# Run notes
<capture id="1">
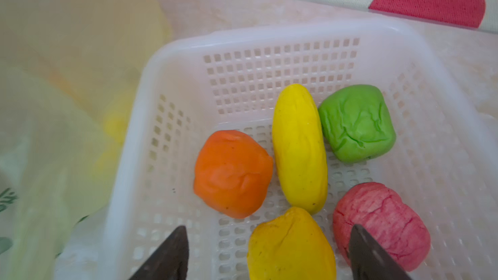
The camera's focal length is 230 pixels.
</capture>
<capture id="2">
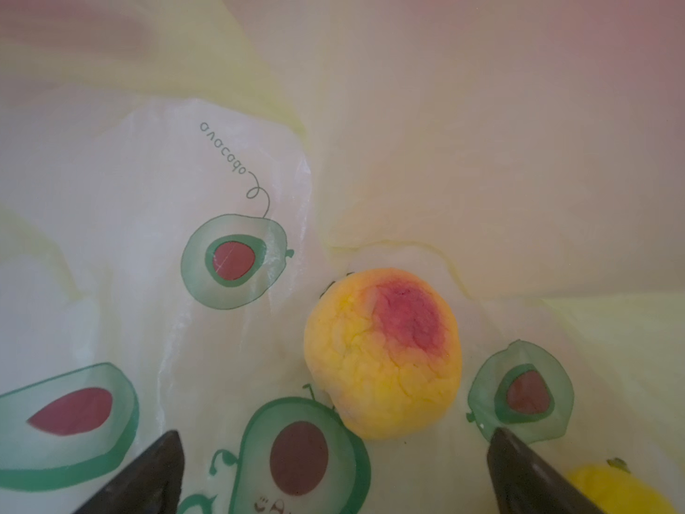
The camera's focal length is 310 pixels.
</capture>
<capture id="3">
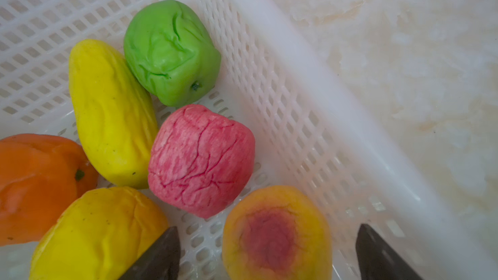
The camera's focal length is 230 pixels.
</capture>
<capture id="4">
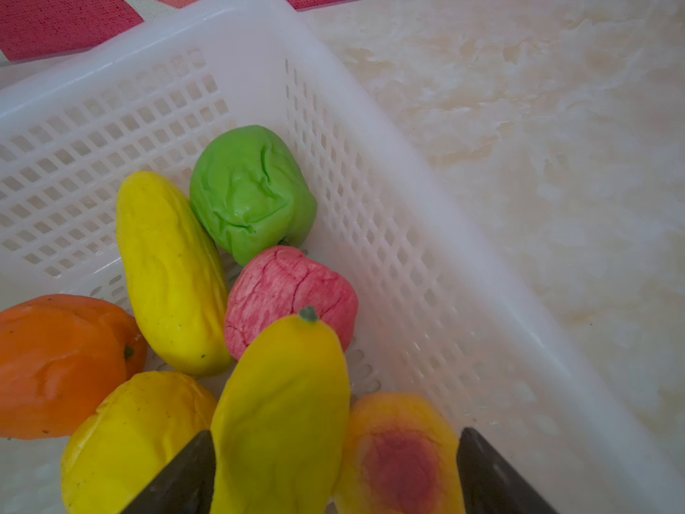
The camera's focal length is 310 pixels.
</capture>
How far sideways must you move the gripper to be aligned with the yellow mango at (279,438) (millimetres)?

Left by 16 millimeters

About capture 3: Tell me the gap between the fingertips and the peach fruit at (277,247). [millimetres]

Roughly 20 millimeters

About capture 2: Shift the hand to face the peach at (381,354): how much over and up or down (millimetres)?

Right by 17 millimeters and up by 15 millimeters

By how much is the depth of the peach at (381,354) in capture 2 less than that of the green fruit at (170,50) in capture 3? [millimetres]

55 millimeters

